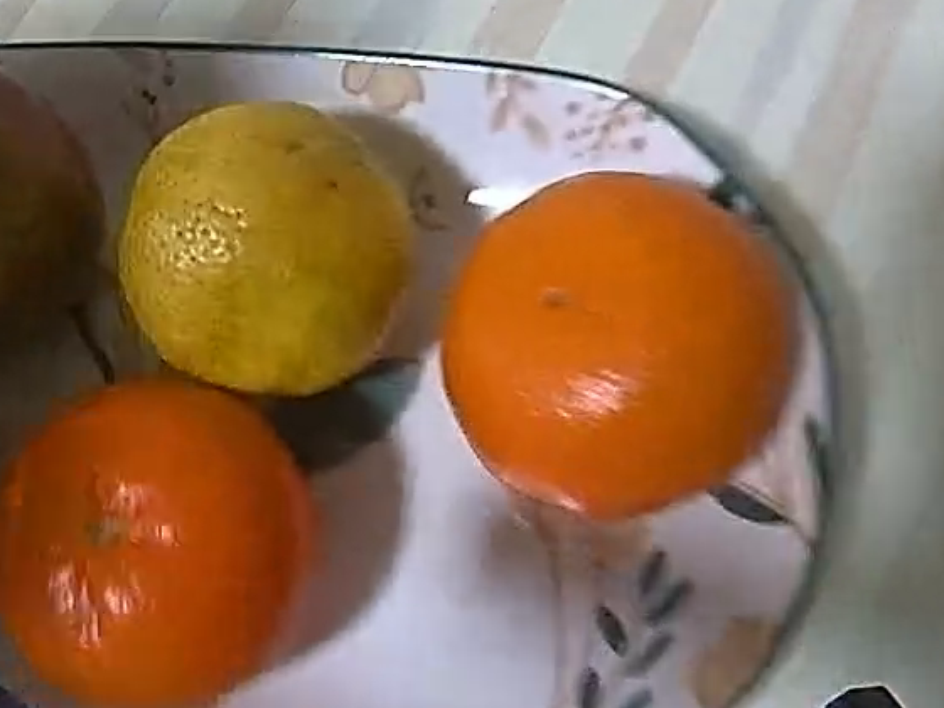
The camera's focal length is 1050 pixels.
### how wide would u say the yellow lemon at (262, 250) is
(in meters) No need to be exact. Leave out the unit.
0.05

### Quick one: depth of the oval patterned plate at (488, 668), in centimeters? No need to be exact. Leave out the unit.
20

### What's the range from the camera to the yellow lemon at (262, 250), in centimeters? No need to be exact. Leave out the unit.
18

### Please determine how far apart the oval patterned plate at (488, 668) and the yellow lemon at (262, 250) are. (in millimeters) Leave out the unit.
92

